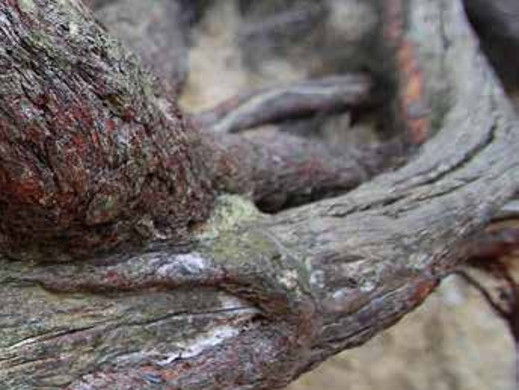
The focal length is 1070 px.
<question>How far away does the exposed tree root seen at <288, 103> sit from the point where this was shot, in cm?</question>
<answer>Roughly 120.4cm.</answer>
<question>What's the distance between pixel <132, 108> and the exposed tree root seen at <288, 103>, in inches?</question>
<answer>Straight line: 16.4in.</answer>
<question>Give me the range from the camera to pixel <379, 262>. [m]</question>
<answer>Pixel <379, 262> sits about 0.895m away.</answer>
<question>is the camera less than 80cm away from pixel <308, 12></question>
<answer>no</answer>
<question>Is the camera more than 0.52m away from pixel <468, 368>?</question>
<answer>yes</answer>
